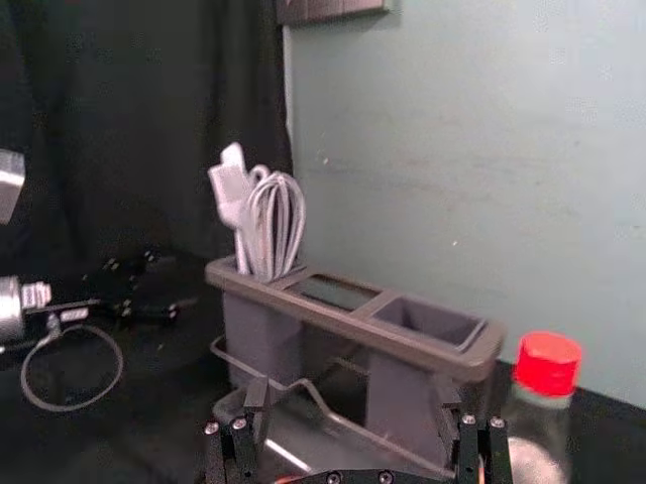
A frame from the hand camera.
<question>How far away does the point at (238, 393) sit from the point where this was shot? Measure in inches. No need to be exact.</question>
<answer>16 in.</answer>
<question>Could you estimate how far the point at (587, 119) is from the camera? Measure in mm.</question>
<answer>The depth is 622 mm.</answer>
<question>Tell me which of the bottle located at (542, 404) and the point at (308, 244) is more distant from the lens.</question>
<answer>It's the point at (308, 244).</answer>
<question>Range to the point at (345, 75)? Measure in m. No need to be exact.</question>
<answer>About 0.84 m from the camera.</answer>
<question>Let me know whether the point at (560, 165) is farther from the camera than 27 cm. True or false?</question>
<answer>True.</answer>
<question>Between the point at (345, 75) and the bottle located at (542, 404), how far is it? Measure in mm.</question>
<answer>~772 mm</answer>
